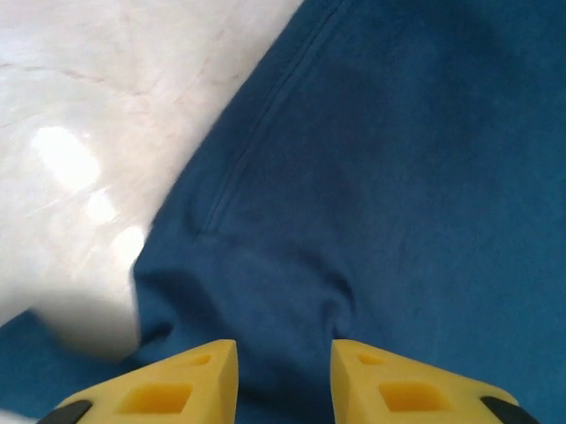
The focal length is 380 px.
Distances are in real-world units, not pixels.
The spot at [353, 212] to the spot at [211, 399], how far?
9.8cm
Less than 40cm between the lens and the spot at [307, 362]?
yes
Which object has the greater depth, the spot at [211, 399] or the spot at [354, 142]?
The spot at [354, 142] is more distant.
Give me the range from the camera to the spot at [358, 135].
It's 13.8cm away.
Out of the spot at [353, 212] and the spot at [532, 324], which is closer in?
The spot at [353, 212] is closer to the camera.
